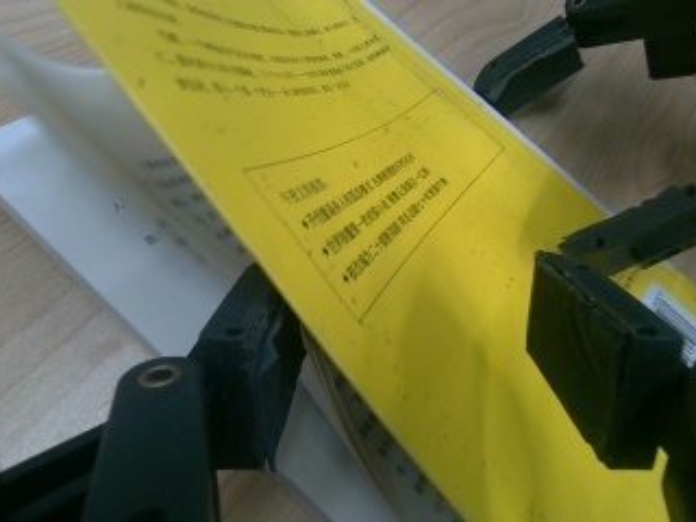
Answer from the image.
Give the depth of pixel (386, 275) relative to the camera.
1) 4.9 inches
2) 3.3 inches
1
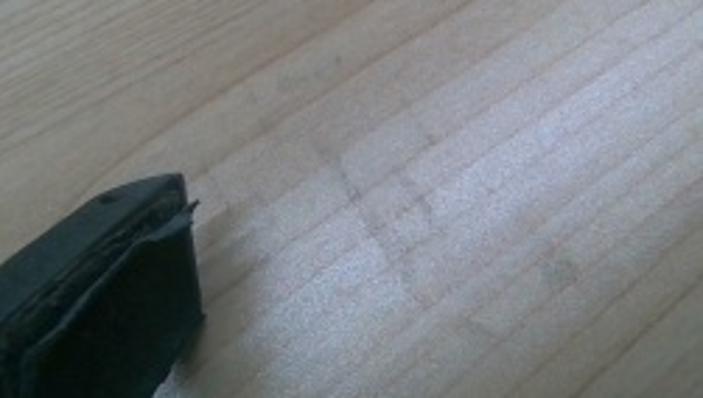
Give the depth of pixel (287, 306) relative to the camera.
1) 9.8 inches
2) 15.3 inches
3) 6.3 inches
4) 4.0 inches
4
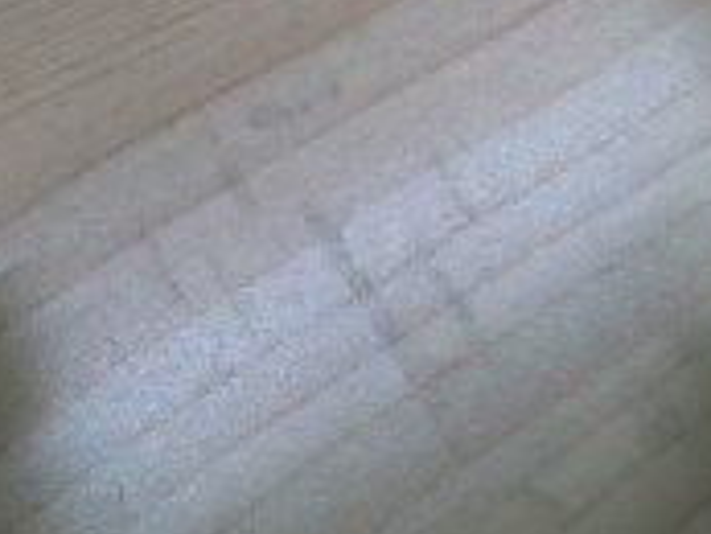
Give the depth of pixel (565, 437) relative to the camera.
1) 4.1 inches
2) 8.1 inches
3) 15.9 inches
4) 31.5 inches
1
